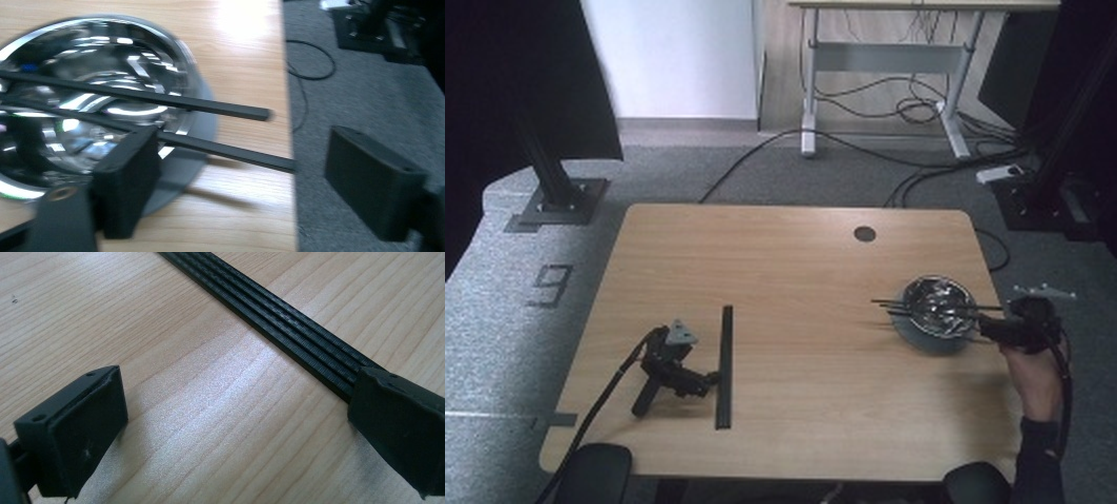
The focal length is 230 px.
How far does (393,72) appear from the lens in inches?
43.73

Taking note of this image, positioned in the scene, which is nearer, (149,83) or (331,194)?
(149,83)

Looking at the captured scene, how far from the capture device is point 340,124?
0.95 metres

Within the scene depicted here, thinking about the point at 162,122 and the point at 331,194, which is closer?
the point at 162,122

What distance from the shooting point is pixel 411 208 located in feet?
0.21

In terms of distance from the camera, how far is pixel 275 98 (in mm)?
205

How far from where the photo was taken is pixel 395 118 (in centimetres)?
98.0

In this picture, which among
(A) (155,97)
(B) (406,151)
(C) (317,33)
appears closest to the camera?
(A) (155,97)

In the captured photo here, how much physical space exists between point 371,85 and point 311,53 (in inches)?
12.46

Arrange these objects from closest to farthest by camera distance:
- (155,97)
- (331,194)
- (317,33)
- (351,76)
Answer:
(155,97) → (331,194) → (351,76) → (317,33)

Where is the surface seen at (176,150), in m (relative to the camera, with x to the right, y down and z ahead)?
(-0.034, 0.018, 0.171)

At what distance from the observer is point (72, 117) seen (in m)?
0.15

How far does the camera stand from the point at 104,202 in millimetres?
64

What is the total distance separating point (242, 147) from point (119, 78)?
11.4 cm

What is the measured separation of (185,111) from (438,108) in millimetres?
1319

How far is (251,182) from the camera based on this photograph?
0.17m

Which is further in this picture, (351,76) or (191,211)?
(351,76)

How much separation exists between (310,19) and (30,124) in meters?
1.41

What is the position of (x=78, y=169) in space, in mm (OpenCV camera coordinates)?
(-95, 29, 150)

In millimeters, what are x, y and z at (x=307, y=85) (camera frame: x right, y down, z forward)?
(385, -182, 1037)

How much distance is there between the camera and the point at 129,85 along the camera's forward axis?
18.7 cm

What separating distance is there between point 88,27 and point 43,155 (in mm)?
97

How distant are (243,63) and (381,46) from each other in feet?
4.20
